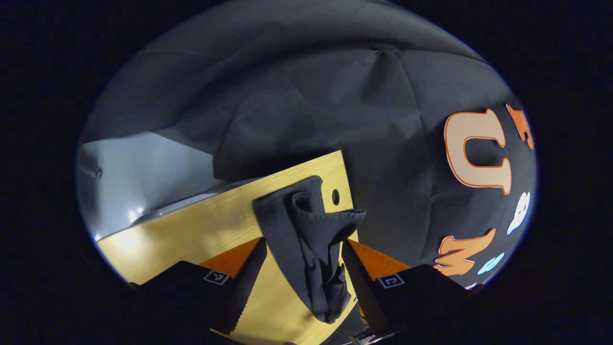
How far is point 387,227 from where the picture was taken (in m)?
0.570

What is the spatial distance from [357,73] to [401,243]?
0.805 m

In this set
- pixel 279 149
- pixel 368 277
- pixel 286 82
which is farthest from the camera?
pixel 279 149

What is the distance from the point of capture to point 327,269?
34.0cm

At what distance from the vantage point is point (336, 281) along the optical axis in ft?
1.208

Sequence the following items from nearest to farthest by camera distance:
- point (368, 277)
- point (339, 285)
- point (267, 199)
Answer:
point (368, 277), point (267, 199), point (339, 285)

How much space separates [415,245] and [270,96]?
3.143 ft

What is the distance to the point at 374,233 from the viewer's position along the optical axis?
615 mm

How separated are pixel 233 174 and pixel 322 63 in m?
0.914

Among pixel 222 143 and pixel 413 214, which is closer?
pixel 413 214

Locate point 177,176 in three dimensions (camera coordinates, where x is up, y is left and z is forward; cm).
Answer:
(-0.3, 91.8, 81.3)

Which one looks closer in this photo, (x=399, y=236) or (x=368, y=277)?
(x=368, y=277)

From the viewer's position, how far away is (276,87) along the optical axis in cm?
49.7

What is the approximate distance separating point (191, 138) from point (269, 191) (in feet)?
2.789

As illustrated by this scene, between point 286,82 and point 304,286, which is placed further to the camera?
point 286,82

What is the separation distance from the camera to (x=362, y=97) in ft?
1.526

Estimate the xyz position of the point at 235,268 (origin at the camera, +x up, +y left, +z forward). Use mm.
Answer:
(-72, 49, 79)

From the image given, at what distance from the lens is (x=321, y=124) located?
0.609m

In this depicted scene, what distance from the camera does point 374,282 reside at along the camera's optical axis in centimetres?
6.1

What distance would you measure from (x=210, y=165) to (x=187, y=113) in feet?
1.926

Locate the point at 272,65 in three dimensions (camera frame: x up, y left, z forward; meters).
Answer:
(0.444, 0.121, 0.400)

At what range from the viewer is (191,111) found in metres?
0.519

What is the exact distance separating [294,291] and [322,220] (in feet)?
0.749
